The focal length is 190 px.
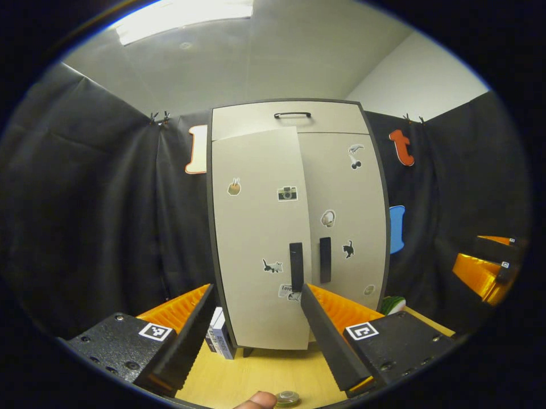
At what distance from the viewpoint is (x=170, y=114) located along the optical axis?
0.868 metres

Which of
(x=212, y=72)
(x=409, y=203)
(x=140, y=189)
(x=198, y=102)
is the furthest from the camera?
(x=198, y=102)

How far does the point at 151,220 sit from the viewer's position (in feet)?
2.360

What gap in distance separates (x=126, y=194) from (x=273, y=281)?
2.271ft

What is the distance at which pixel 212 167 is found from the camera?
0.449 metres

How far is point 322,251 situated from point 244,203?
0.232 metres

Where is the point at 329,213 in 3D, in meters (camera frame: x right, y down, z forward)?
(0.140, 0.024, 0.434)

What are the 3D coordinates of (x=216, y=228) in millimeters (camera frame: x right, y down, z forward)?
(-138, 67, 432)

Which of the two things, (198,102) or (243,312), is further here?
(198,102)

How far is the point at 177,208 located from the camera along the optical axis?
0.804 m

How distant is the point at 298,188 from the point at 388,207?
0.872ft

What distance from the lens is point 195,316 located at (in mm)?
88

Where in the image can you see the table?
(260, 375)

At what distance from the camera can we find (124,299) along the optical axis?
0.429 m

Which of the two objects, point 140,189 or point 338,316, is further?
point 140,189

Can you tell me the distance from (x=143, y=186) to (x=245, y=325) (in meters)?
0.779

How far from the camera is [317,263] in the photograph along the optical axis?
0.421m

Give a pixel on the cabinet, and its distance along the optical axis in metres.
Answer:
[294, 221], 0.416 metres

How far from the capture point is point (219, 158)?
452 millimetres
